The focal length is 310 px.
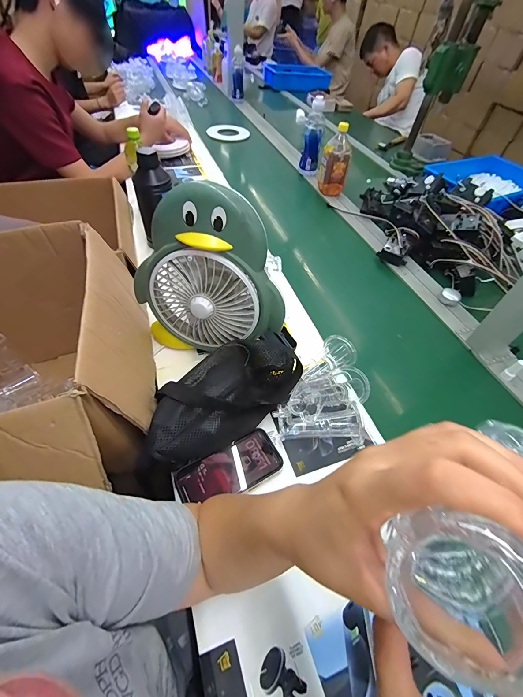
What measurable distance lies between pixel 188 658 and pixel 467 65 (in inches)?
68.49

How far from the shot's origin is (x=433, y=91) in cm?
108.7

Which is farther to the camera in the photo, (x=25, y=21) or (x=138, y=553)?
(x=25, y=21)

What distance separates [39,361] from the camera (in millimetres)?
714

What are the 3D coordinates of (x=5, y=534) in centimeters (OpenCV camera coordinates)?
(-15.8, 11.5, 19.0)

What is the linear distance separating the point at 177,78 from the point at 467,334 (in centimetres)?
222.1

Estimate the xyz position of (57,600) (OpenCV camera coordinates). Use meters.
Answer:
(-0.131, 0.161, 0.197)

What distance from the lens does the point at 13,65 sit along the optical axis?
0.869 metres

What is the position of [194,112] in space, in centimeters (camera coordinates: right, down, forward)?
(-37.2, -131.6, 171.2)

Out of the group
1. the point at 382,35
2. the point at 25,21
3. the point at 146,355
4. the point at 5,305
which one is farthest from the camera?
the point at 382,35

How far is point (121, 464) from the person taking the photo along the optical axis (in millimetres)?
415

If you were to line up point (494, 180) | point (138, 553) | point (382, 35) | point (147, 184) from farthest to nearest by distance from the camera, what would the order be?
point (382, 35), point (494, 180), point (147, 184), point (138, 553)

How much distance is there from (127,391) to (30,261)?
1.211ft

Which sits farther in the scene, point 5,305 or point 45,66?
point 45,66

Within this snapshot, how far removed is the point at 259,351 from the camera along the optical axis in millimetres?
542

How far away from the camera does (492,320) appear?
60.2 cm

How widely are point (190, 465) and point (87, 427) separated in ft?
0.581

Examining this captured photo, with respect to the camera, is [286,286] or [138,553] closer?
[138,553]

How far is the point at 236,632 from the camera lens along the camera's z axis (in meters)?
0.347

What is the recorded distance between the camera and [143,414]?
0.434 meters

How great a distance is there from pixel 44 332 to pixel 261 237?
55.4 centimetres

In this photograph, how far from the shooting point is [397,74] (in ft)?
6.062

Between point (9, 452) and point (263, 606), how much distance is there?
0.325 m
